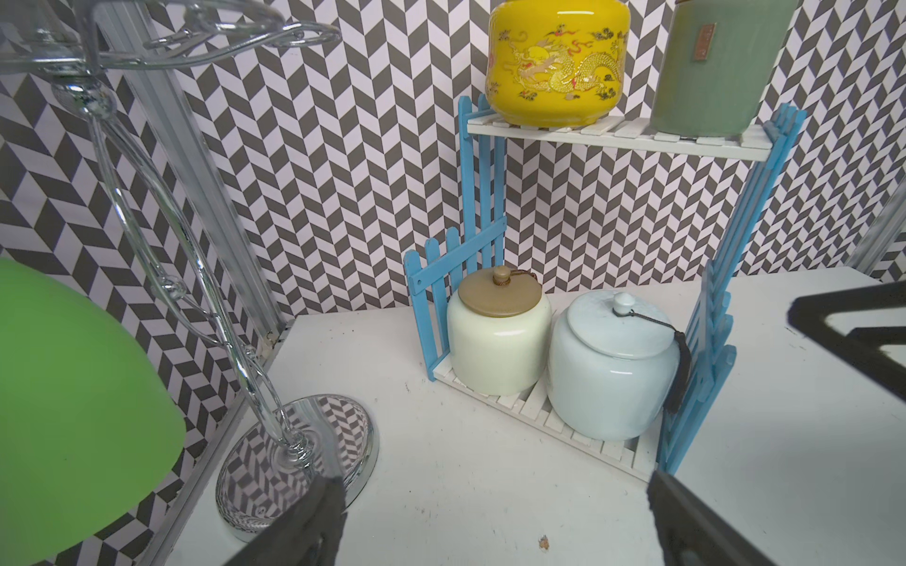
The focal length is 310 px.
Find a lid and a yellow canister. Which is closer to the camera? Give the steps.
Lid: pixel (501, 291), depth ≈ 37.6 cm
Yellow canister: pixel (558, 44), depth ≈ 25.8 cm
Comparison: 25.8 < 37.6
Closer to the camera: yellow canister
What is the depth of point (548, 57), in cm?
26.3
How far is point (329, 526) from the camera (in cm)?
8.3
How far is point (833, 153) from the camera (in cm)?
54.8
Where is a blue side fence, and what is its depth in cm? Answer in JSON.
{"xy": [709, 327], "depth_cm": 27.4}
